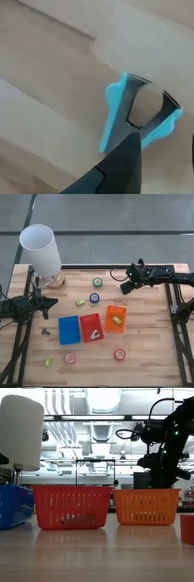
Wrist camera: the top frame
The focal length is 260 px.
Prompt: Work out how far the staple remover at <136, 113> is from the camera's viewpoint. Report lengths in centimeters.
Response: I'd estimate 17.3 cm.

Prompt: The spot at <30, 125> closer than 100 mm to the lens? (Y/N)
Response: N

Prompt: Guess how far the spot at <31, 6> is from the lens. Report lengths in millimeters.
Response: It's about 202 mm away.

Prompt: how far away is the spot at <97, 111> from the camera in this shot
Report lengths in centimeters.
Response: It's roughly 18.1 cm from the lens.

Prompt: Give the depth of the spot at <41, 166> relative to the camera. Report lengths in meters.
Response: Looks like 0.189 m.

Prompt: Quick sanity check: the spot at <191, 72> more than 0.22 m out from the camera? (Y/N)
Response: N

